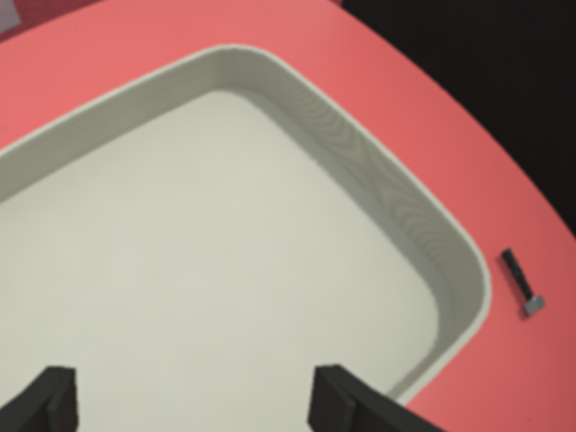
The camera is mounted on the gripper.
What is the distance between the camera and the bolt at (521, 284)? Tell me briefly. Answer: The distance from the camera to the bolt at (521, 284) is 287 mm.
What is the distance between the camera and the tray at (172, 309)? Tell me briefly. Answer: The distance from the camera to the tray at (172, 309) is 238 mm.
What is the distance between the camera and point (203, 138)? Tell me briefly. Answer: The distance from the camera to point (203, 138) is 310 mm.
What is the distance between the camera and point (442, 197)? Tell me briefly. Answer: The distance from the camera to point (442, 197) is 324 mm.
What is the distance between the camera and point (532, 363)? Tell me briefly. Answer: The distance from the camera to point (532, 363) is 267 mm.
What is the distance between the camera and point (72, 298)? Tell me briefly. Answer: The distance from the camera to point (72, 298) is 229 mm.
